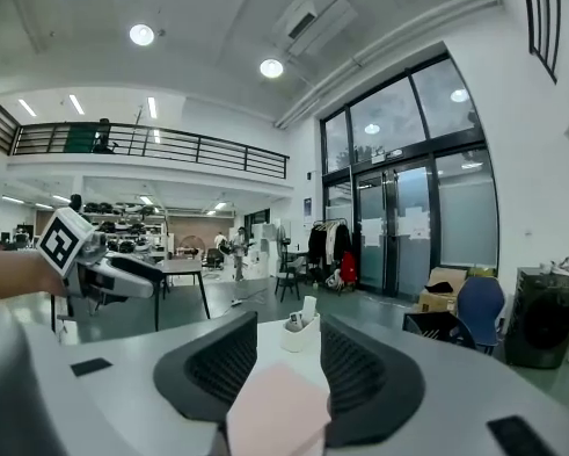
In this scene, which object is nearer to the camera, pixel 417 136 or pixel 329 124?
pixel 417 136

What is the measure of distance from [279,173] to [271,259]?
2.572 metres

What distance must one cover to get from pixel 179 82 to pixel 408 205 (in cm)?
608.9

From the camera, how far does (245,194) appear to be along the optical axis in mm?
4931

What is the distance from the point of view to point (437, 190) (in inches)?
86.58

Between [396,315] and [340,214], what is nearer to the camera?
[396,315]

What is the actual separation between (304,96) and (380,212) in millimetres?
3465

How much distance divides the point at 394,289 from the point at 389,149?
8.774 ft

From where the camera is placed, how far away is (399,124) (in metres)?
2.707

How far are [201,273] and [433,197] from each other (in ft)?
11.820

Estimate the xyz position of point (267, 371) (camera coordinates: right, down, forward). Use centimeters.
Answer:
(-5.8, 45.3, 46.1)

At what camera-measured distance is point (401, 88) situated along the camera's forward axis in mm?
2538

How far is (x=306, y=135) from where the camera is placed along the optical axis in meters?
4.528

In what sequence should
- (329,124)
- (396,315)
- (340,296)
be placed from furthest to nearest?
(329,124)
(340,296)
(396,315)

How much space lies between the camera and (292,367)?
487mm

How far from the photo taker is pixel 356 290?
3.426 metres

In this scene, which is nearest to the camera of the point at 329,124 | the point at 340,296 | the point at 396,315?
the point at 396,315

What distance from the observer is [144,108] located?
4.315 metres

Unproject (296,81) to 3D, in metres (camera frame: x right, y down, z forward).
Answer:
(0.301, -4.170, 4.139)

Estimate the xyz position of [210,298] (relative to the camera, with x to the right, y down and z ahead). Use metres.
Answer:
(-1.429, 1.355, 3.101)

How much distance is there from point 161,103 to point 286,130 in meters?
4.118

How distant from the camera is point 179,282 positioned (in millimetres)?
3947
